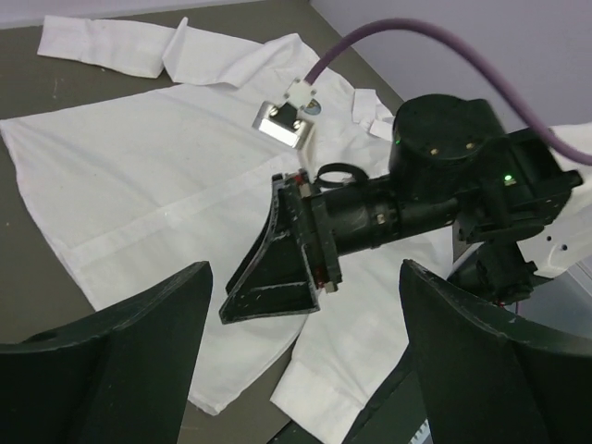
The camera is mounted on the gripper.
Seen from the camera, point x=154, y=35 lies further off than point x=141, y=198 by about fifteen centimetres.
Seen from the camera, point x=524, y=264 lies further off than point x=403, y=221 by about eighteen centimetres.
Seen from the camera, point x=327, y=67 lies further off than point x=368, y=165 by about thirteen centimetres.
The camera sees point x=78, y=232 at a depth of forty-four centimetres.
distance from point x=524, y=264 to point x=154, y=35 is roughly sixty-nine centimetres
